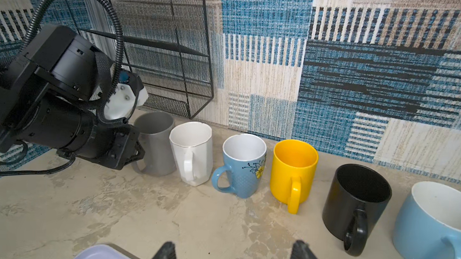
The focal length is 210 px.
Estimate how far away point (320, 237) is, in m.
0.37
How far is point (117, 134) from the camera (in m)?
0.32
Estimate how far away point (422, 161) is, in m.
0.50
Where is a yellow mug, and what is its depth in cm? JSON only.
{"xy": [296, 156], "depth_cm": 43.3}
